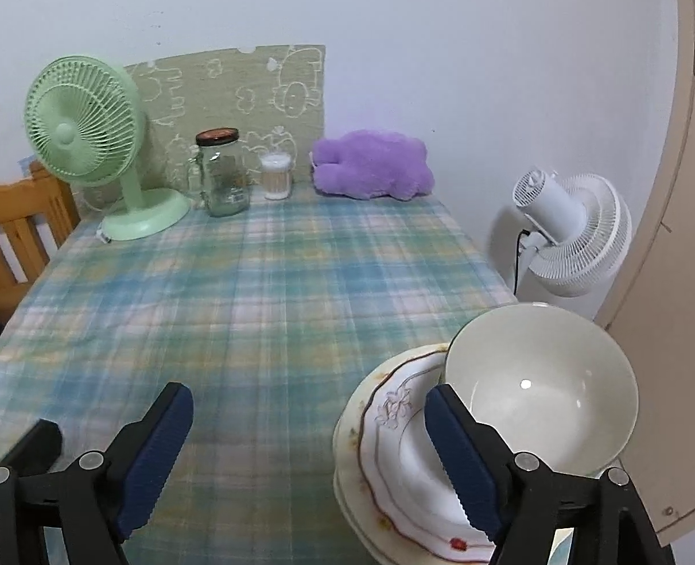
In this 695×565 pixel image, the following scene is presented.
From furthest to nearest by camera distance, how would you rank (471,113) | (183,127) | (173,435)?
(471,113) → (183,127) → (173,435)

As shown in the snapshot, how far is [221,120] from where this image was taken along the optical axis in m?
0.58

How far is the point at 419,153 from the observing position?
24.82 inches

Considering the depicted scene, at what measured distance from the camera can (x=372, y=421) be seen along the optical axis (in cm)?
23.5

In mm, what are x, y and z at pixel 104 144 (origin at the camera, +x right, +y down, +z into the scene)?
(-323, -193, 369)

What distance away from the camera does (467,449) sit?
0.268 feet

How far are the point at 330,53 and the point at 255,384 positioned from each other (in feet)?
1.86

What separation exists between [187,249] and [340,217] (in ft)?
0.81

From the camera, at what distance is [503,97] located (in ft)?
2.09

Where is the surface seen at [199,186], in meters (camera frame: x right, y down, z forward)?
(-0.241, -0.160, 0.533)

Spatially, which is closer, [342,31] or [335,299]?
[335,299]

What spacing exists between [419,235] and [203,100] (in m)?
0.46

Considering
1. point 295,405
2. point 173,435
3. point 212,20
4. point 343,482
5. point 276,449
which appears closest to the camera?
point 173,435

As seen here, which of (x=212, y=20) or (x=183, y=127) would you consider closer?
(x=212, y=20)

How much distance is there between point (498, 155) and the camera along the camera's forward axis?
2.370 feet

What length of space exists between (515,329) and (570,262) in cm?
53.7

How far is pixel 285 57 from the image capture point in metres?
0.54

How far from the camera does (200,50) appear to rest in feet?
1.62

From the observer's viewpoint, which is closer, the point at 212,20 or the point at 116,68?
the point at 116,68

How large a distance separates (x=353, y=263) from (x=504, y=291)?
21.0 centimetres

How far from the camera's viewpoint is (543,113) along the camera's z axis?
26.18 inches

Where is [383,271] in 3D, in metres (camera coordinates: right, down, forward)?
(0.047, -0.014, 0.461)

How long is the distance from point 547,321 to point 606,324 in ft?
3.86
